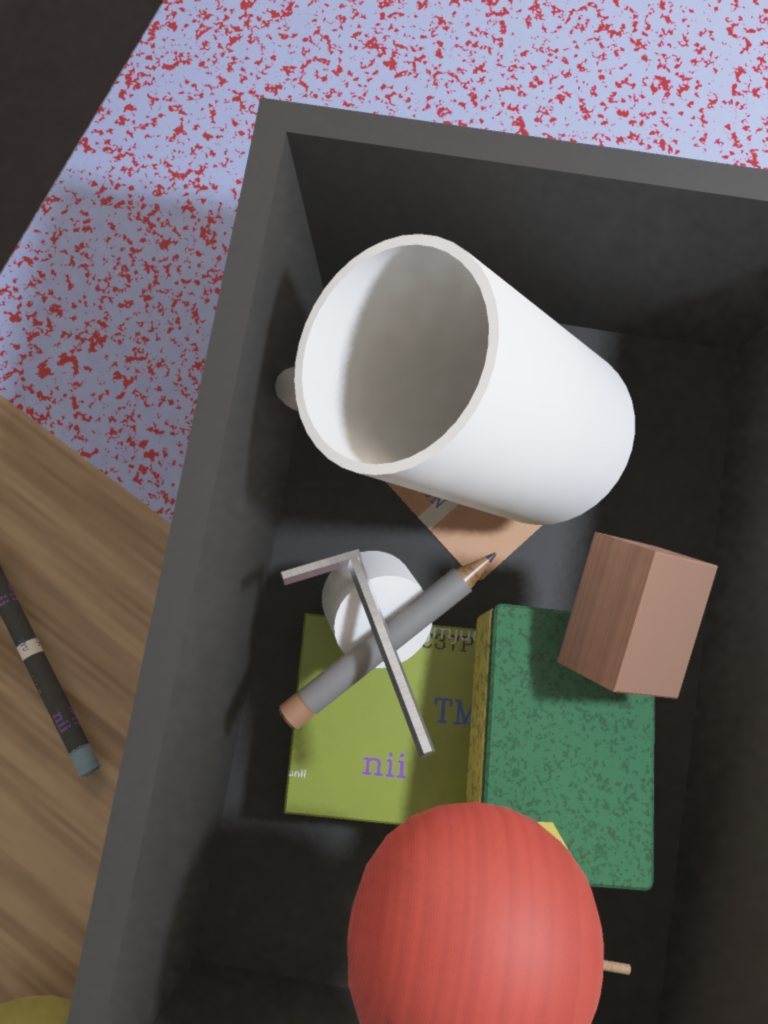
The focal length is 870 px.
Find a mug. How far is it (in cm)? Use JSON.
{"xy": [425, 368], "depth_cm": 31.4}
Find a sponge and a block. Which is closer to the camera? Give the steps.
Sponge: at (562, 746), depth ~ 28.7 cm
Block: at (636, 616), depth ~ 25.7 cm
Depths: 25.7 < 28.7
Closer to the camera: block
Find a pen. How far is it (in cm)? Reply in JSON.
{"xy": [369, 648], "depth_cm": 29.0}
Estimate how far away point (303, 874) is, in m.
0.343
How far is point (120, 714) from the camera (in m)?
0.357
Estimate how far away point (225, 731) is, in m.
0.325
